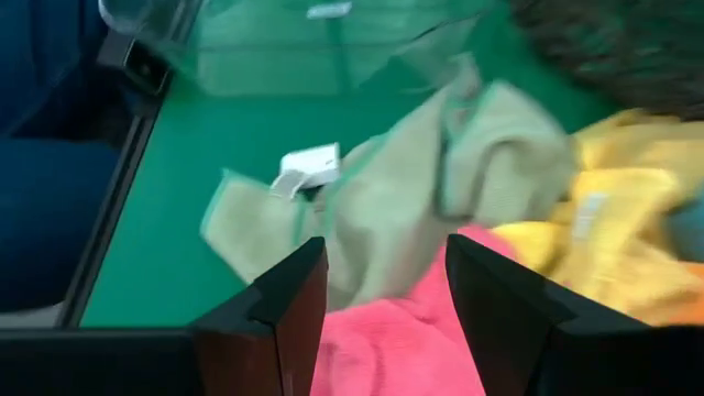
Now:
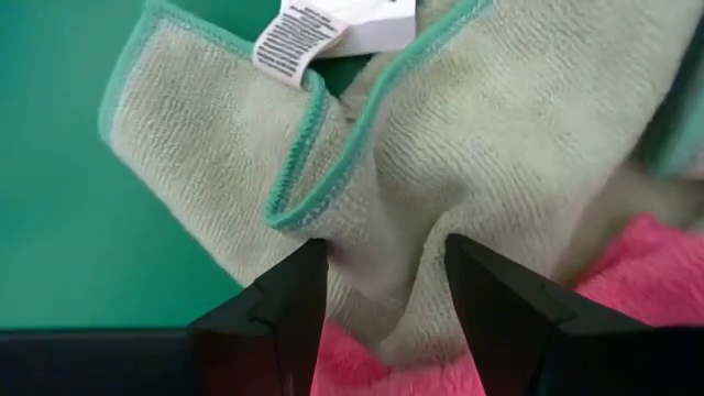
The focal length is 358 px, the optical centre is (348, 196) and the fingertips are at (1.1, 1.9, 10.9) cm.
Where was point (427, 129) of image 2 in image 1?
[354, 209]
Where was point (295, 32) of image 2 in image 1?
[288, 180]
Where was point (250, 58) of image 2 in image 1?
[269, 192]
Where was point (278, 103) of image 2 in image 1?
[286, 208]
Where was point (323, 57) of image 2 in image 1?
[303, 188]
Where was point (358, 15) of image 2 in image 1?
[313, 170]
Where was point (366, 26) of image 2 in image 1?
[318, 174]
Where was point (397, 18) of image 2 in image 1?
[330, 169]
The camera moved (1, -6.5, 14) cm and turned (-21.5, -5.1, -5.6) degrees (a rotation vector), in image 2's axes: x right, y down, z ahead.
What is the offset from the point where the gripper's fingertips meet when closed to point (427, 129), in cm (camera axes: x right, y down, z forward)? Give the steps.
In image 1: (354, 209)
Lens distortion: small
Corrected for the turn = (354, 209) rotated by (21.5, 5.1, 5.6) degrees = (393, 72)
Shift in y = 72 - 129 = -57 px
Pixels from centre = 72 - 196 = -124 px
Depth = (focal length * move down - pixels from centre * move ahead) / shift = (358 * (-6.5) - (-124) * 14) / (-57) = (-2327 - (-1736)) / (-57) = -591 / (-57) = 10.4 cm
Right of the camera = (x - centre x) * depth / focal length = (427 - 348) * 10.4 / 358 = 2.3 cm
Down from the camera = (y - centre y) * depth / focal length = (129 - 196) * 10.4 / 358 = -1.9 cm
Offset = (right, down, depth) - fingertips = (2.3, -1.9, 10.4) - (1.1, 1.9, 10.9) = (1.2, -3.8, -0.5) cm
Between the fingers? no
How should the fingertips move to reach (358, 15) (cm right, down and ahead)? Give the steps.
In image 1: (313, 170)
Lens distortion: small
Corrected for the turn = (313, 170) rotated by (21.5, 5.1, 5.6) degrees = (353, 23)
Shift in y = 23 - 15 = 8 px, too small to triangulate
Estimated depth ~ 11.9 cm
Right of the camera = (x - centre x) * depth / focal length = (358 - 348) * 11.9 / 358 = 0.3 cm
Down from the camera = (y - centre y) * depth / focal length = (15 - 196) * 11.9 / 358 = -6.0 cm
Offset = (right, down, depth) - fingertips = (0.3, -6.0, 11.9) - (1.1, 1.9, 10.9) = (-0.8, -7.9, 1.0) cm
Between the fingers? no
